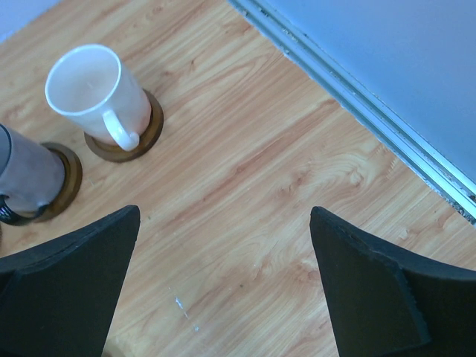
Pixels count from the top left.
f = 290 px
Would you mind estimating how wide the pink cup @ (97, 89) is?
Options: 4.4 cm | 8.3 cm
8.3 cm

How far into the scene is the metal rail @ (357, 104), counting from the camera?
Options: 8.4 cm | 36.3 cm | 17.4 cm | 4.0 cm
36.3 cm

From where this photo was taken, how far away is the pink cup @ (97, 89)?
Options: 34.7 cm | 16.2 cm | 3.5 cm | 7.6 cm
34.7 cm

